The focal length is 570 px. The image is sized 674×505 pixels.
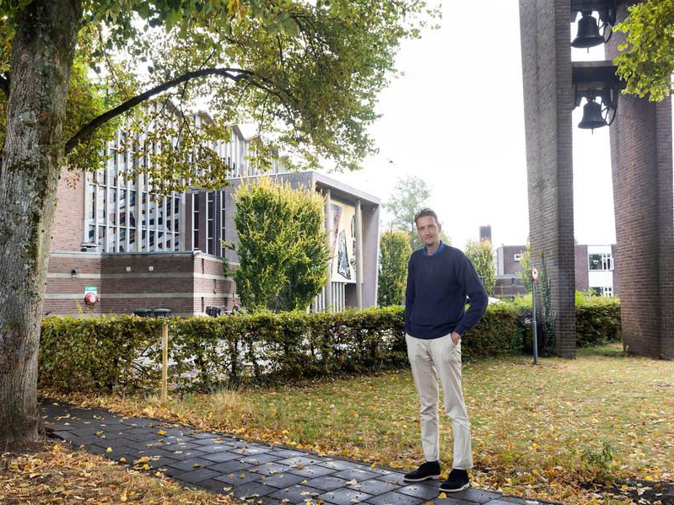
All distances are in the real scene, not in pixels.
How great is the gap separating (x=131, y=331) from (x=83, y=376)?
98 centimetres

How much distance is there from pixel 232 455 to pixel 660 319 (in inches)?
518

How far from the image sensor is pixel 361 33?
9.75 meters

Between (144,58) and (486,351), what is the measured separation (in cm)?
1046

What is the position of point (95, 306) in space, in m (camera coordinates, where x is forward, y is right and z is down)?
(28.73, -12.42, 2.78)

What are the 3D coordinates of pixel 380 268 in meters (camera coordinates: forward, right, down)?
(43.70, 3.27, 1.23)

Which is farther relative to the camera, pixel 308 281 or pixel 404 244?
pixel 404 244

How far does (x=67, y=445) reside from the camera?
5577 mm

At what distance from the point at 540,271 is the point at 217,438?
468 inches

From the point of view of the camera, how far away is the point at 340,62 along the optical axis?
9761mm

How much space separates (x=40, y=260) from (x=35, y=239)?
0.79 ft

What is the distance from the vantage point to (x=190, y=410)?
7.28 meters

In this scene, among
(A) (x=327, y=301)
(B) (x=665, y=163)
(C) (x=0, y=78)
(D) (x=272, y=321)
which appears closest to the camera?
(C) (x=0, y=78)

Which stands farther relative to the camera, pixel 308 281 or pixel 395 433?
pixel 308 281

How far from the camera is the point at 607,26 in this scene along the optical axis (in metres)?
15.6

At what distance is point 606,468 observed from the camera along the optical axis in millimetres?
4780

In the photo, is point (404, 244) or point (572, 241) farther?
point (404, 244)

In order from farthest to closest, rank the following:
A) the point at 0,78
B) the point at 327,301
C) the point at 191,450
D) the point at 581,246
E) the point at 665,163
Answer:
the point at 581,246 > the point at 327,301 > the point at 665,163 > the point at 0,78 > the point at 191,450

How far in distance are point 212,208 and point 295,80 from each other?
38.0 metres

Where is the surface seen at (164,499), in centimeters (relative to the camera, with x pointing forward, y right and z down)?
(406, -125, 179)

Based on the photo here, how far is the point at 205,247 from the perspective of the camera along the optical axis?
149 ft

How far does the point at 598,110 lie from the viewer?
14.2 meters

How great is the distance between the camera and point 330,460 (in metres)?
5.12
